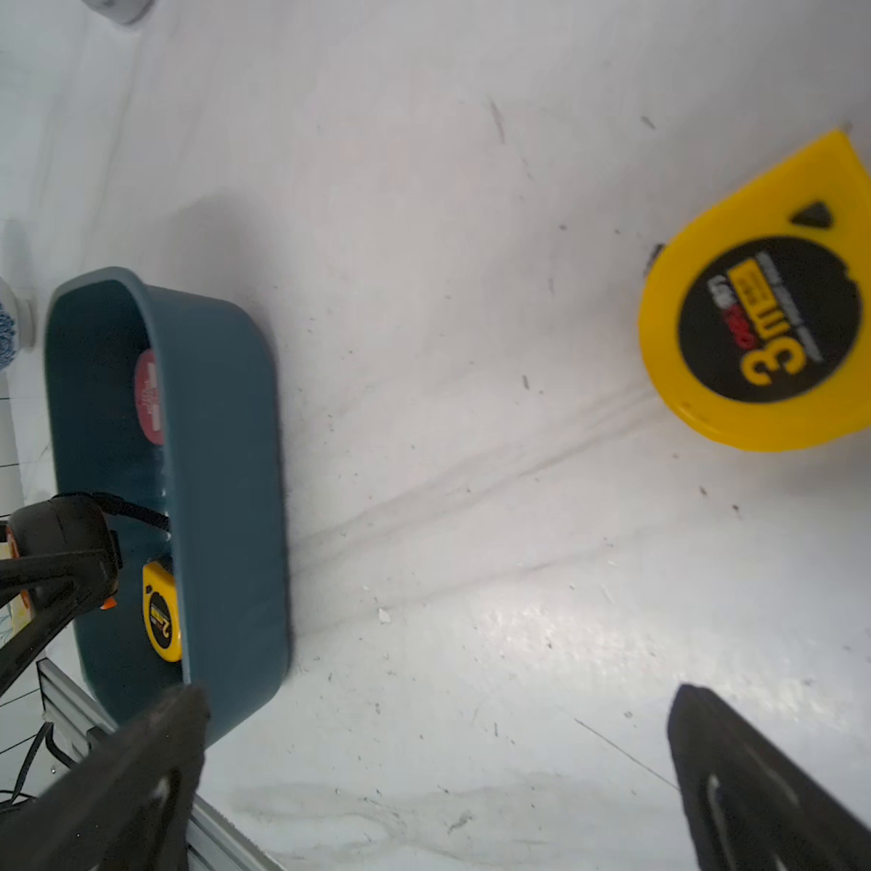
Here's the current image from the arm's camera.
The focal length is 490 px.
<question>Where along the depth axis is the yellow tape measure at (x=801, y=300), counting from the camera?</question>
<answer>4.2 in</answer>
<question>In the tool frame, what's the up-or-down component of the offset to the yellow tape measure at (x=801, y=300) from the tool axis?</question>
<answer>up by 2.6 in</answer>
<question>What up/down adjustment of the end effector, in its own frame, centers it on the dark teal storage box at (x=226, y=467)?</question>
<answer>down by 1.3 in</answer>
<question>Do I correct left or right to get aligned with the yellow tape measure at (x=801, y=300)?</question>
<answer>right</answer>
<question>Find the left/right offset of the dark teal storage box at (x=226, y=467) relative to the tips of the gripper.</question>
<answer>left by 4.1 in</answer>
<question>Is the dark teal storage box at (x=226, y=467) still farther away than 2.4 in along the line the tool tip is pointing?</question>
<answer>yes</answer>
